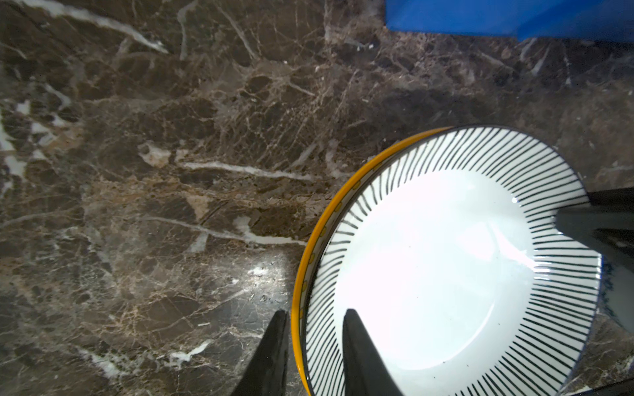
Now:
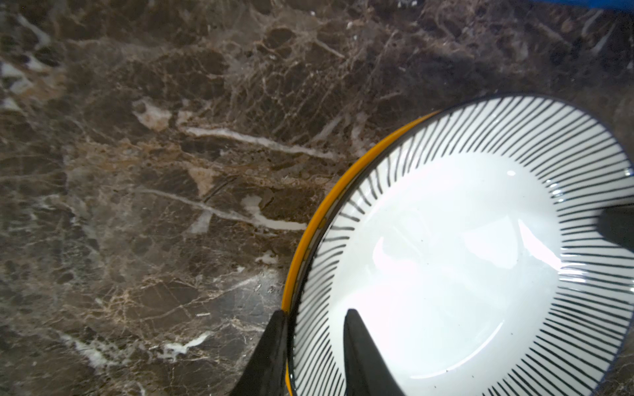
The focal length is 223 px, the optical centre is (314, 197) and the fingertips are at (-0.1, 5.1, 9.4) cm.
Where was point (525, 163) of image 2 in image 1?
[490, 175]
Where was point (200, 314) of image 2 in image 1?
[201, 324]
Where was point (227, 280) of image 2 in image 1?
[223, 292]
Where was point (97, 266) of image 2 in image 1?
[110, 286]
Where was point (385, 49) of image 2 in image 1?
[349, 86]
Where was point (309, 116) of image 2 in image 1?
[288, 145]
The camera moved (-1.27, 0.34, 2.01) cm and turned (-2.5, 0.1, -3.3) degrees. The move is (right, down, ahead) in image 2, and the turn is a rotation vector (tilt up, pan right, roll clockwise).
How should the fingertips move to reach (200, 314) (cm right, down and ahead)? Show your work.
Same point in image 1: (201, 324)
Lens distortion: small
Corrected for the turn = (201, 324) rotated by (2.5, -0.1, 3.3) degrees = (196, 305)
Shift in y = 305 - 314 = -9 px, too small to triangulate
Depth ~ 13.3 cm
Right of the camera ~ -6.8 cm
Down from the camera ~ 6.5 cm
From the fingertips = (right, down, depth) - fingertips = (-6.8, 6.5, 13.3) - (-0.1, 5.1, 9.4) = (-6.7, 1.4, 3.9) cm
Between the fingers? no
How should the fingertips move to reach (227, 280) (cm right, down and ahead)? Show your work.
Same point in image 1: (223, 292)
Lens distortion: small
Corrected for the turn = (223, 292) rotated by (2.5, -0.1, 3.3) degrees = (219, 276)
Shift in x = 219 - 227 = -8 px, too small to triangulate
Depth ~ 13.2 cm
Right of the camera ~ -5.1 cm
Down from the camera ~ 4.6 cm
From the fingertips = (right, down, depth) - fingertips = (-5.1, 4.6, 13.2) - (-0.1, 5.1, 9.4) = (-5.0, -0.5, 3.8) cm
Between the fingers? no
